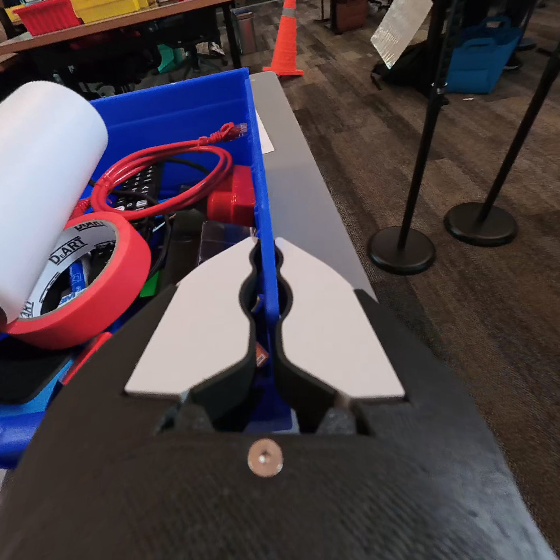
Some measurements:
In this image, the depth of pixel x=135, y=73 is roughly 1.94 meters.
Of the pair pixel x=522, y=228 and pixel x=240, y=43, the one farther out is pixel x=240, y=43.
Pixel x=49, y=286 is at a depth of 0.20 meters.
